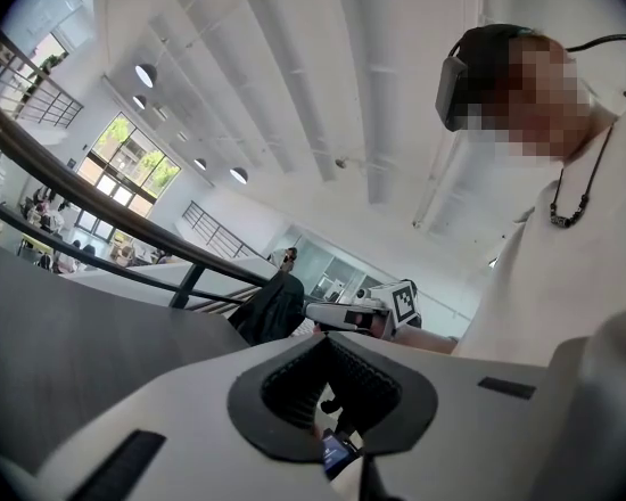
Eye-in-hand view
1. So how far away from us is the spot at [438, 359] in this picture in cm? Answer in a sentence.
The picture puts the spot at [438, 359] at a depth of 6.2 cm.
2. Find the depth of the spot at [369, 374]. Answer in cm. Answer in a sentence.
The distance between the camera and the spot at [369, 374] comes out to 6.5 cm.
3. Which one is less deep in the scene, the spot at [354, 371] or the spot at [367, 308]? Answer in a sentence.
In this photo, of the spot at [354, 371] and the spot at [367, 308], the one closer to the camera is the spot at [354, 371].
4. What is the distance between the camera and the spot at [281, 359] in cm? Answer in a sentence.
As far as I can tell, the spot at [281, 359] is 7.5 cm from the camera.
